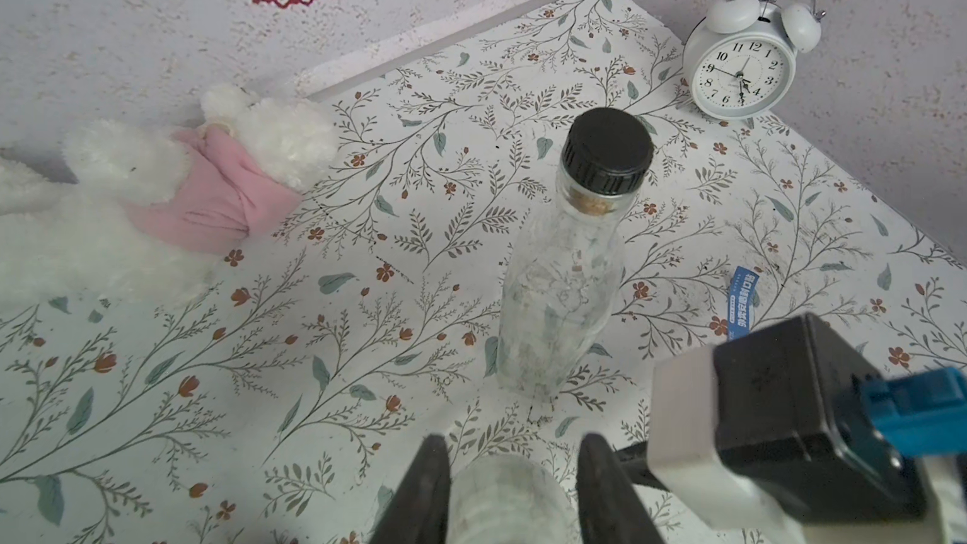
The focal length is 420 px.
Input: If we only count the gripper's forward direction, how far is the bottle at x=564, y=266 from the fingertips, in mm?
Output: 94mm.
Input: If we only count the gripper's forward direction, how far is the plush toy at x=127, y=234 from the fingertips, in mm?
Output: 202mm.
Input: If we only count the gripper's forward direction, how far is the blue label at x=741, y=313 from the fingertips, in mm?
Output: 248mm.
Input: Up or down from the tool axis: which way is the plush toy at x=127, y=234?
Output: Down.
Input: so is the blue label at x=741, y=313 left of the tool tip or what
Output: No.
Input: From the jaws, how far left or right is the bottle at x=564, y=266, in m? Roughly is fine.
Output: 0.02m to the right.
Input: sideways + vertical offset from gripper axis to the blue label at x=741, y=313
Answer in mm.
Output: 204mm to the right / 164mm down.
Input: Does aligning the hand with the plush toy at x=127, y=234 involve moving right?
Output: No.
